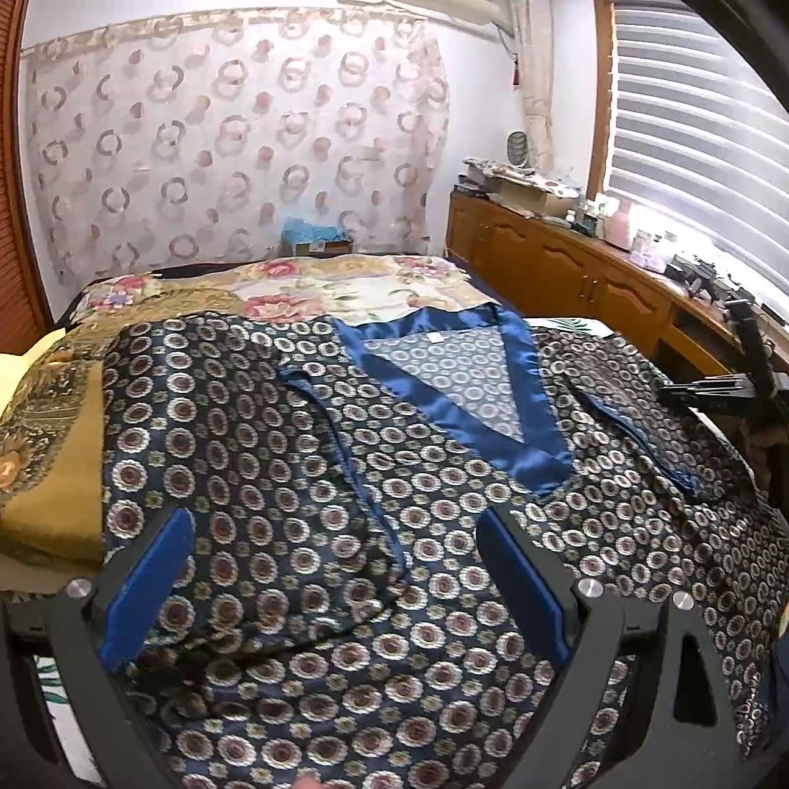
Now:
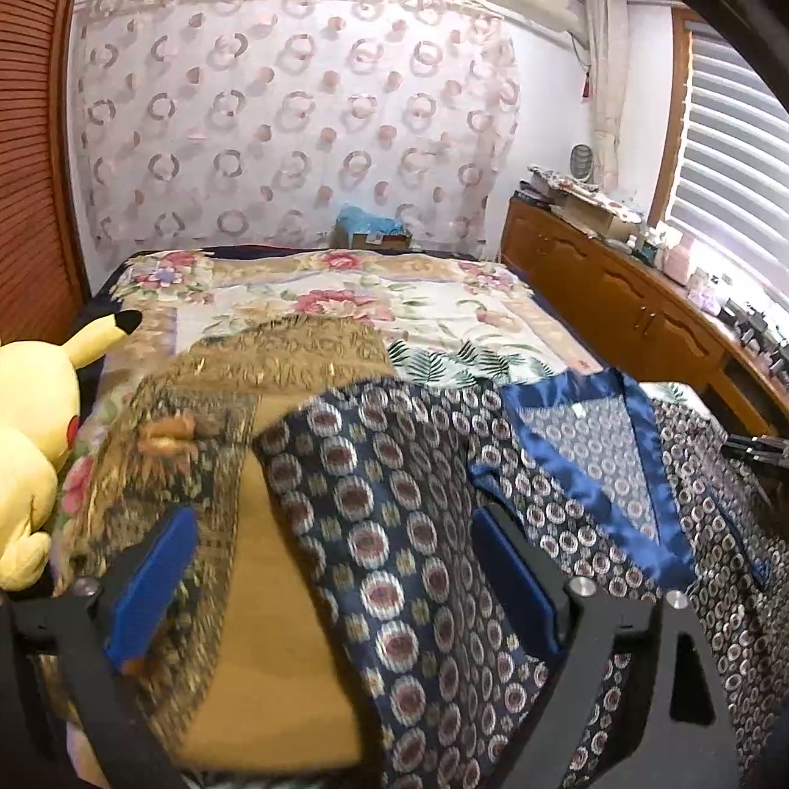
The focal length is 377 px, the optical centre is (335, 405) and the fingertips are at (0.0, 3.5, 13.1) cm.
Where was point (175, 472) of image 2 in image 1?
[55, 376]
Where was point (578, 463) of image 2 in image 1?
[422, 376]
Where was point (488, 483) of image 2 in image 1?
[300, 384]
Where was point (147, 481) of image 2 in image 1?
[41, 385]
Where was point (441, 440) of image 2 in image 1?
[246, 349]
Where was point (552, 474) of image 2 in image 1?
[385, 383]
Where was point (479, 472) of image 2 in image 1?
[289, 374]
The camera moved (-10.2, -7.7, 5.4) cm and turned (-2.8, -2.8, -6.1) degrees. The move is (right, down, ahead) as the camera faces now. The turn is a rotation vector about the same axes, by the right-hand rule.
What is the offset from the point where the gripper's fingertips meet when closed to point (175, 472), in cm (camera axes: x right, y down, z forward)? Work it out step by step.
Match in image 1: (55, 376)
Lens distortion: too large to triangulate
Depth: about 15.7 cm
Right of the camera: about -7.2 cm
Down from the camera: about 3.0 cm
Offset = (right, down, depth) - fingertips = (-7.2, 3.0, 15.7) - (0.0, 3.5, 13.1) = (-7.2, -0.5, 2.6) cm
Between the fingers? no
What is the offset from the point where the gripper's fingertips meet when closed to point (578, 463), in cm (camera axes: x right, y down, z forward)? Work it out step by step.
Match in image 1: (422, 376)
Lens distortion: too large to triangulate
Depth: about 25.1 cm
Right of the camera: about 19.3 cm
Down from the camera: about 4.7 cm
Offset = (right, down, depth) - fingertips = (19.3, 4.7, 25.1) - (0.0, 3.5, 13.1) = (19.3, 1.2, 12.0) cm
Between the fingers? no
